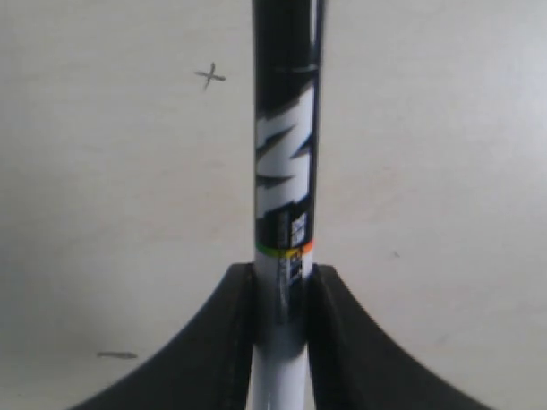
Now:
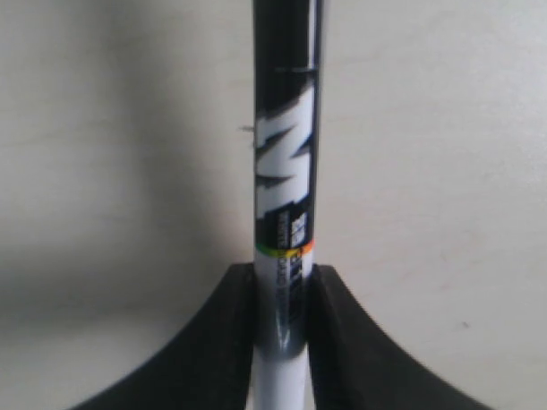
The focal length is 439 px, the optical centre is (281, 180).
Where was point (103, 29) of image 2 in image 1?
out of view
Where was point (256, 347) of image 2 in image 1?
moved
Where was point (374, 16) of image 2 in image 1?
out of view
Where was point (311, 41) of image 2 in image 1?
moved
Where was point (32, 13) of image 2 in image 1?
out of view
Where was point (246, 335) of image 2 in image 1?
on the gripper
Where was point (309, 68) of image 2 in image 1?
moved
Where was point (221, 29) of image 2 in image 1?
out of view
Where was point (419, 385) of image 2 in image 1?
on the gripper
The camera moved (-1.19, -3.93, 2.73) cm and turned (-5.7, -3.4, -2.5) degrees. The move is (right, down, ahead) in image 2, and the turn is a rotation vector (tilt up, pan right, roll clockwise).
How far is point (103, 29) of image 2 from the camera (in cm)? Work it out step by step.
Same point in image 1: out of view, so can't triangulate
Estimated depth ≈ 9.8 cm
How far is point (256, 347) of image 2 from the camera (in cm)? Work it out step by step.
Same point in image 1: it moved, so can't triangulate
Estimated depth ≈ 11.0 cm
